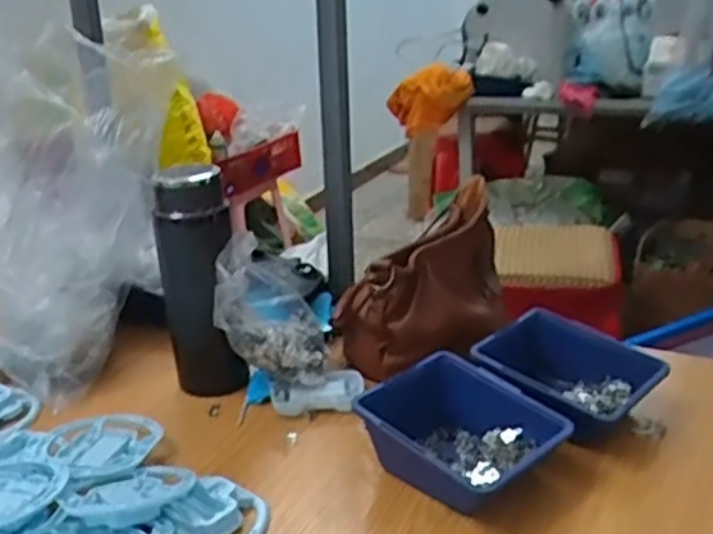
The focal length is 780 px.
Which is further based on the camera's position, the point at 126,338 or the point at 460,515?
the point at 126,338

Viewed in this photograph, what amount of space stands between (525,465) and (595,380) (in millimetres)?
144

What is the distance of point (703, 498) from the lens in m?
0.601

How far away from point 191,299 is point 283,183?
194.9 cm

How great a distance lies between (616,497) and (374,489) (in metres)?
0.187

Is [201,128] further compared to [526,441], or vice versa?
[201,128]

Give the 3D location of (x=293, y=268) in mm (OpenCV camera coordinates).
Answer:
(-73, 2, 909)

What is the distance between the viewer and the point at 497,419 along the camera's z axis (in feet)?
2.160

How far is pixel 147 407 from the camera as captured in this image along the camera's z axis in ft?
2.428

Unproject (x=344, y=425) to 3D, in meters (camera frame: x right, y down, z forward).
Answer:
(-0.011, 0.144, 0.705)

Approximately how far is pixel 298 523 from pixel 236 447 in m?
0.113

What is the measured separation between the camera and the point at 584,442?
25.95 inches

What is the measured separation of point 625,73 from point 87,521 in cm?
189.9

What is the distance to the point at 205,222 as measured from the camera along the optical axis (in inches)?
28.14

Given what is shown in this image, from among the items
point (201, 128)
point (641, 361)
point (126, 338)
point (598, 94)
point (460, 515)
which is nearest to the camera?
point (460, 515)

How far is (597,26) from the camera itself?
1992 mm

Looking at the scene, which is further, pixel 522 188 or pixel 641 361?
pixel 522 188

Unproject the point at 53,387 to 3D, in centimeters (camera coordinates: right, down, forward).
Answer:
(-30.4, 12.0, 76.9)

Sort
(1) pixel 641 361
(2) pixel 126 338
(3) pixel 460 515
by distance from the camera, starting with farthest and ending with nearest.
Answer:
(2) pixel 126 338, (1) pixel 641 361, (3) pixel 460 515

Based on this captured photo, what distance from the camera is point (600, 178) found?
2.830 m

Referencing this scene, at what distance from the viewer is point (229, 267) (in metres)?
0.717

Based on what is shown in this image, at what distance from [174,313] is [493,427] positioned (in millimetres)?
323

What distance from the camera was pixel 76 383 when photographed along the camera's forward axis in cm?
77.1
